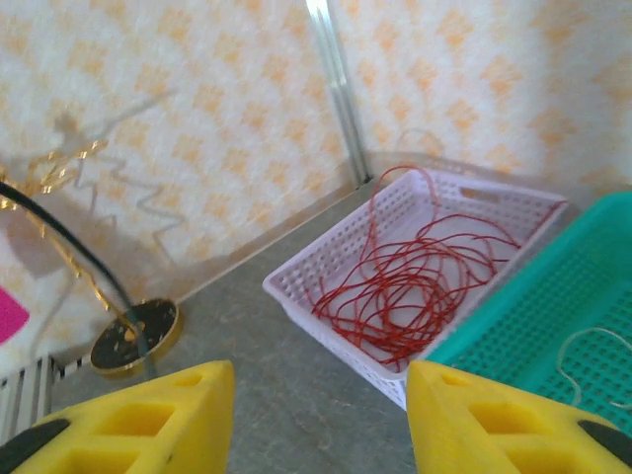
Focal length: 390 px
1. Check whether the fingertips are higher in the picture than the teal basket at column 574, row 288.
No.
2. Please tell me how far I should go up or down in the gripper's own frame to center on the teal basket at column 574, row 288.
Shift 6.4 inches down.
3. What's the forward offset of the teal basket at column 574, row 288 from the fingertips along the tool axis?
Approx. 11.0 inches.
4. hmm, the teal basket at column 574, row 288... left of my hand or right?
Right for the teal basket at column 574, row 288.
